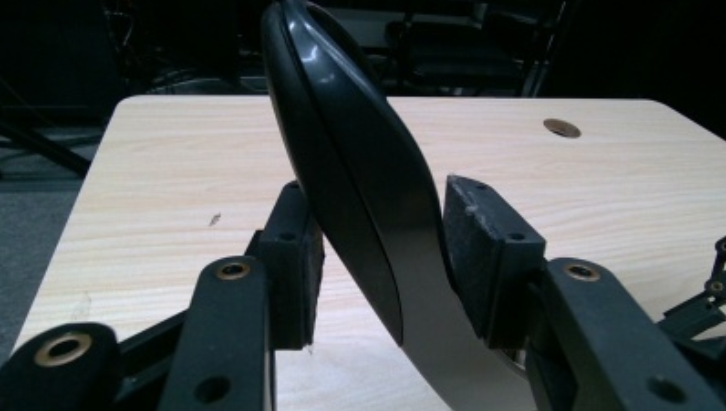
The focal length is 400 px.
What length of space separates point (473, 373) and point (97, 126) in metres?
1.667

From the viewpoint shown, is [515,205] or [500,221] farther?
[515,205]

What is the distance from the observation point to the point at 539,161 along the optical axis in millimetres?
465

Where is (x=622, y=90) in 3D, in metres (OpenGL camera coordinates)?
(0.868, 0.384, -1.330)

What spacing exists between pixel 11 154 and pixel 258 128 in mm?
1400

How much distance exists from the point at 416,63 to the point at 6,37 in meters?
1.245

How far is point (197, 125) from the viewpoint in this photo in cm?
43.0

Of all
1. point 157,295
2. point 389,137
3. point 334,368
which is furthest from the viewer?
point 157,295

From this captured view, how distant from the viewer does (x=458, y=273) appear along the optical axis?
0.102m

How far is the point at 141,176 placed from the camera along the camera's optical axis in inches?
14.06

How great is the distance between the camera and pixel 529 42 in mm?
1254

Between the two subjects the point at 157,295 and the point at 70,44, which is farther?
the point at 70,44

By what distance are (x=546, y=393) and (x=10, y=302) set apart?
126.6 centimetres

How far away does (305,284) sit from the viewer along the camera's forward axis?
0.264 feet

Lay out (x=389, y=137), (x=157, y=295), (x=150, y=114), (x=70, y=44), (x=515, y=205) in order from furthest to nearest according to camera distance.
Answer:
(x=70, y=44) → (x=150, y=114) → (x=515, y=205) → (x=157, y=295) → (x=389, y=137)

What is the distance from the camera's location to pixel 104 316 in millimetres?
251

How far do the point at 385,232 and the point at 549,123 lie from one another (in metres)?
0.534

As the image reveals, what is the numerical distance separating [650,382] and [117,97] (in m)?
1.654

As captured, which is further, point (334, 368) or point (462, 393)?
point (334, 368)

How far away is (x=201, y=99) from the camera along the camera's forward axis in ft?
1.546

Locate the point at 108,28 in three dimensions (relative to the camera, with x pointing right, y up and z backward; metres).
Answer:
(-0.821, 0.571, -1.261)

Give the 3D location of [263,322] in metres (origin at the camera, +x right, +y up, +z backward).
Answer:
(-0.016, -0.018, -0.062)

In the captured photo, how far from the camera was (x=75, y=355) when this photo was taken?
0.181ft
